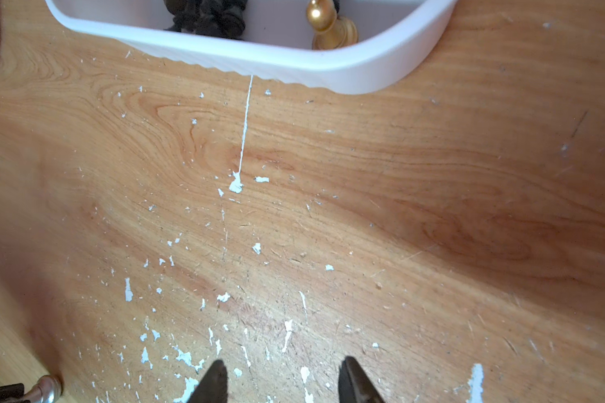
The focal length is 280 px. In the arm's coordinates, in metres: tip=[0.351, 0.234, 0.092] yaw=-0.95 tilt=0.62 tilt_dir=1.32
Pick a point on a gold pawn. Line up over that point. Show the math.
Gold pawn: pixel (336, 29)
Spot straight below the gripper: (340, 308)
Gap right in the picture ~ 0.003 m
Gap up in the picture ~ 0.139 m
Picture right, in the arm's axes = (cos(yaw), sin(yaw)) = (cos(-0.95), sin(-0.95)) = (0.582, -0.813)
Picture up, in the arm's axes = (-sin(yaw), cos(yaw)) = (0.813, 0.582)
Move = gap right * picture right + gap up * picture up = 0.003 * (0.582, -0.813) + 0.139 * (0.813, 0.582) = (0.115, 0.078) m
New position = tip + move = (0.351, 0.234) + (0.115, 0.078) = (0.466, 0.312) m
Length of the move = sqrt(0.115**2 + 0.078**2) = 0.139 m
Already lined up (within 0.02 m)? 0.139 >= 0.02, so no
